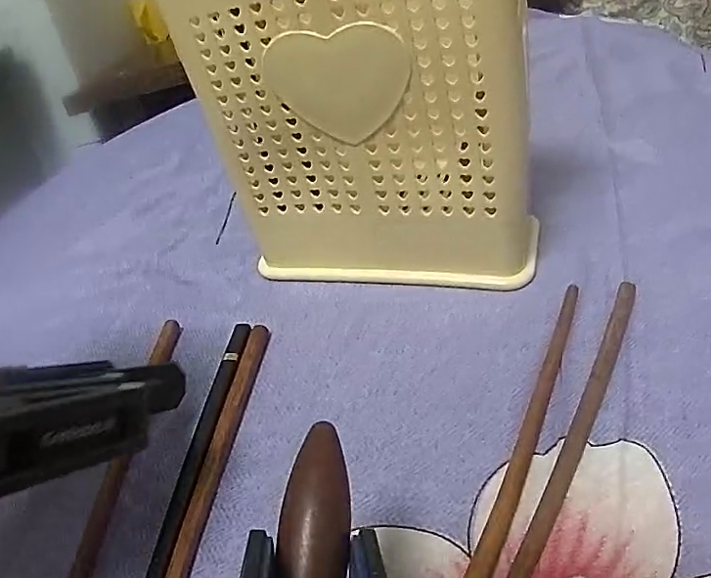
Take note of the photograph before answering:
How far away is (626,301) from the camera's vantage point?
0.233 metres

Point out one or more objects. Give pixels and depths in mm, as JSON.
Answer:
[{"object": "cream perforated plastic utensil holder", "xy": [376, 104], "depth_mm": 220}, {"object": "chopsticks", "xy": [523, 449], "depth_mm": 188}, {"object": "steel-bowled spoon", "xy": [305, 549], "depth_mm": 104}]

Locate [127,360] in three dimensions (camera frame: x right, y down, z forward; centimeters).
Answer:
(-10.6, 3.1, 26.5)

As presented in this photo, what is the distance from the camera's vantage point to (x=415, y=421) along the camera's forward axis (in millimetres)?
208

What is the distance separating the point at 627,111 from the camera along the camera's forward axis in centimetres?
38.7

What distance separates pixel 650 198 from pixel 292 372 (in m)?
0.212

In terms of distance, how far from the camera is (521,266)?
0.257 metres

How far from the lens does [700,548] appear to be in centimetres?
14.6

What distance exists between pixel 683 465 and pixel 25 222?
47.3 centimetres

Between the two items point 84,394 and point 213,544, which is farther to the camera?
point 213,544

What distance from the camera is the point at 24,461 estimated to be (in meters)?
0.120

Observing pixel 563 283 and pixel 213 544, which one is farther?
pixel 563 283

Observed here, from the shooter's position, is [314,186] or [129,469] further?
[314,186]

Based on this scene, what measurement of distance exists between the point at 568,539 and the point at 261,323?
162mm

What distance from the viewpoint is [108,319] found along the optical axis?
295mm

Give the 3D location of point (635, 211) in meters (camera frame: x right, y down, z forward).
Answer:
(0.145, -0.045, 0.289)

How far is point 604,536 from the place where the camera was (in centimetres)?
15.7

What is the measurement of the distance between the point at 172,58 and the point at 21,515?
863 millimetres
